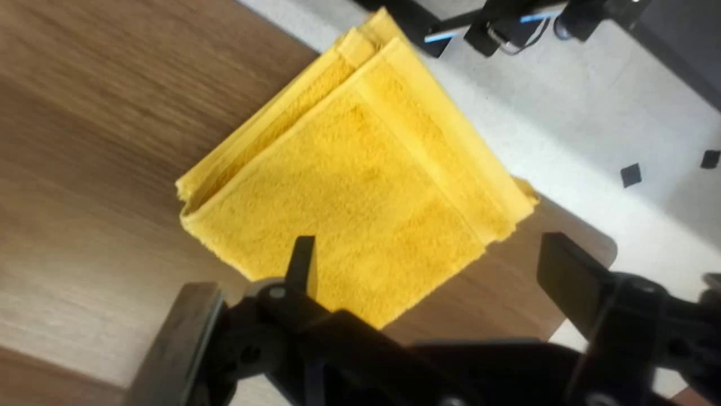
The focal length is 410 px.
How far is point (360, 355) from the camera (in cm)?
8.3
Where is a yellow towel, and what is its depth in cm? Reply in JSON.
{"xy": [359, 165], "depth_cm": 25.5}
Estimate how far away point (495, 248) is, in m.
0.321
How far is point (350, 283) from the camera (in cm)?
27.9
